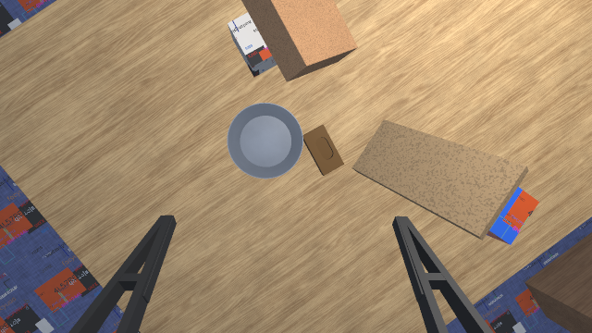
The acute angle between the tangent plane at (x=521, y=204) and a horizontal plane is 0 deg.
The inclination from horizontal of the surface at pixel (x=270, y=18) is 52 deg.
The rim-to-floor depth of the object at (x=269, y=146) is 61mm.
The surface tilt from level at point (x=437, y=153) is 56 deg.
